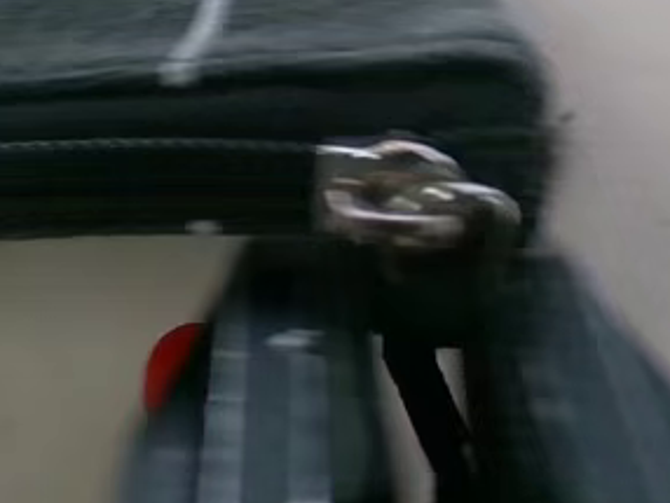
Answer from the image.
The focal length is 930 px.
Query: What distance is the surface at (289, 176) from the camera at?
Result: About 0.074 m.
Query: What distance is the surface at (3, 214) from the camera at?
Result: About 0.075 m.
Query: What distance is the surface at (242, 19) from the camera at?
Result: About 0.082 m.
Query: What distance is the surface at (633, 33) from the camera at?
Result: About 0.139 m.
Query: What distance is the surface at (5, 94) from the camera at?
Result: About 0.073 m.
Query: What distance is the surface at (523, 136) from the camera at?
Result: About 0.073 m.
